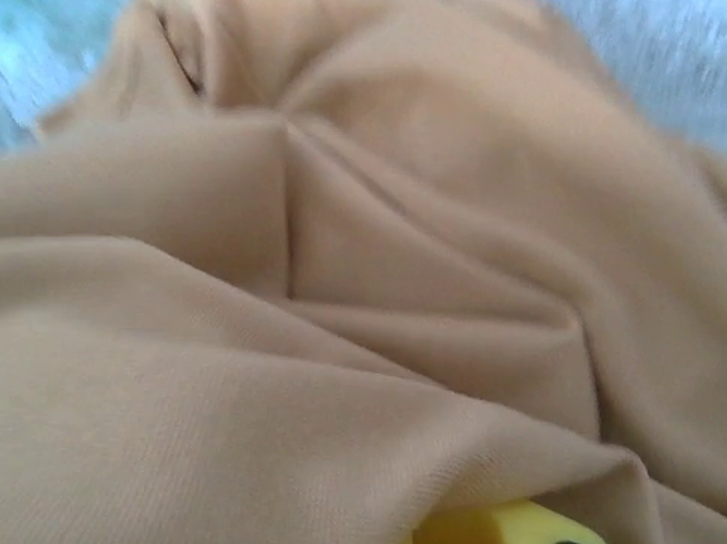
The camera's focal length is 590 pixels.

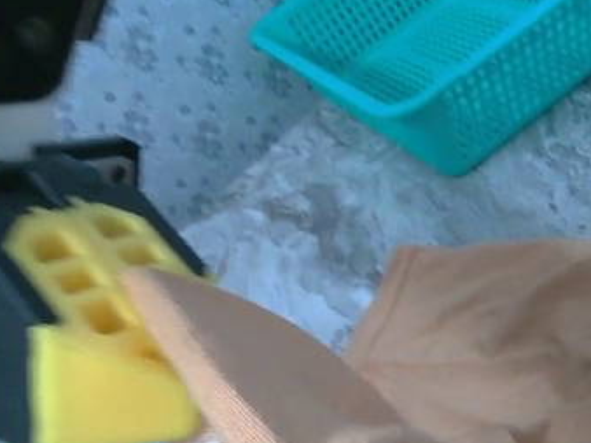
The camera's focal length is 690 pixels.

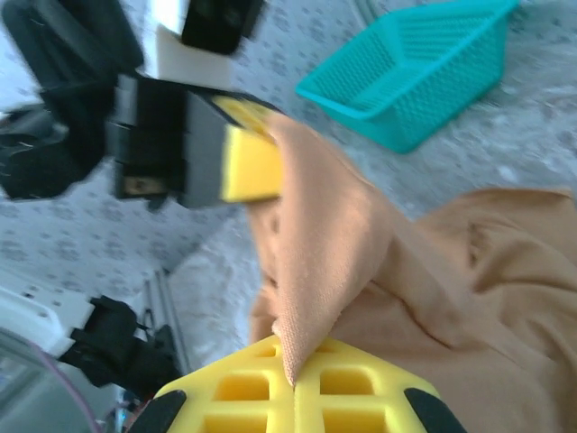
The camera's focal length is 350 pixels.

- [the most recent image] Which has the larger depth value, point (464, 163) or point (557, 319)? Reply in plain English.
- Seen from the camera, of point (464, 163) and point (557, 319) the further one is point (464, 163).
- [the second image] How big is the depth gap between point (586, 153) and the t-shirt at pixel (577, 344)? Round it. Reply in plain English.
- From the viewpoint, point (586, 153) is farther than the t-shirt at pixel (577, 344) by approximately 0.13m.
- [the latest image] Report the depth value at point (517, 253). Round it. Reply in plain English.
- The distance from the camera to point (517, 253) is 0.29m.
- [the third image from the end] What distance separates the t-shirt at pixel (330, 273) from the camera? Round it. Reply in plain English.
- Along the camera's viewing axis, the t-shirt at pixel (330, 273) is 0.11m out.
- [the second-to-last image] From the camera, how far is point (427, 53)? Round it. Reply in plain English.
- The picture puts point (427, 53) at a depth of 0.74m.
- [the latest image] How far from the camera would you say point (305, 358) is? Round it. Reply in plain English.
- Along the camera's viewing axis, point (305, 358) is 0.07m out.
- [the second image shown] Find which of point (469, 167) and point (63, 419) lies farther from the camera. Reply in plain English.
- Looking at point (469, 167) and point (63, 419), the one further back is point (469, 167).
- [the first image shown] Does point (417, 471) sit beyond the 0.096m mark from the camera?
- no
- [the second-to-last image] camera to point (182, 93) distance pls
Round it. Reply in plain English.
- From the lens, point (182, 93) is about 0.79m away.
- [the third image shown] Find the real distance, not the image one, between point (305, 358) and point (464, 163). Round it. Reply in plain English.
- The real-world distance between point (305, 358) and point (464, 163) is approximately 0.45m.
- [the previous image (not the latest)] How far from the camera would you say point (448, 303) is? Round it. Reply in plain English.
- From where the picture was taken, point (448, 303) is about 0.48m away.
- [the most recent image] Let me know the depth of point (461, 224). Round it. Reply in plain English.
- The camera sees point (461, 224) at a depth of 0.35m.
